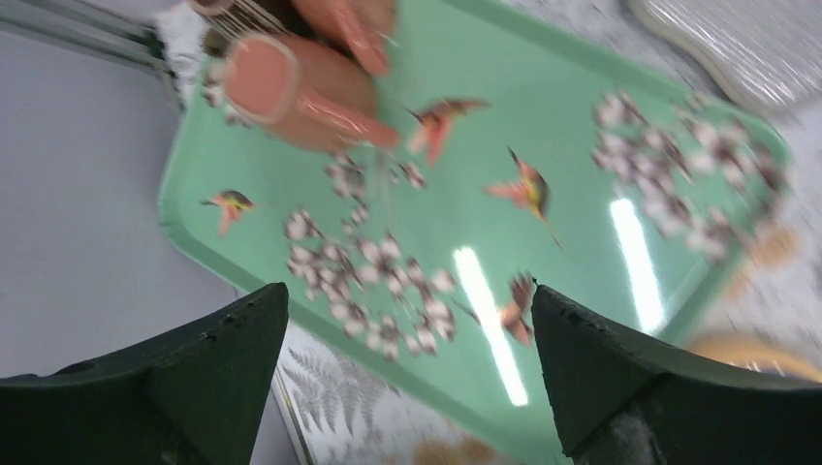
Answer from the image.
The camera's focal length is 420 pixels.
[request] Is the gripper more to the left than the green bird-patterned tray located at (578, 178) is?
[reply] Yes.
[request] Ignoring left-right and up-down, how far ahead of the fingers along the gripper's axis is the green bird-patterned tray, in inches?
[reply] 6.1 in.
[request] Still short of the salmon-pink mug located at (295, 86) after the jaws advance 10 in straight ahead?
[reply] No.
[request] Could you tell me how far to the left or right the salmon-pink mug located at (295, 86) is from the fingers, in inches?
[reply] 2.8 in left.
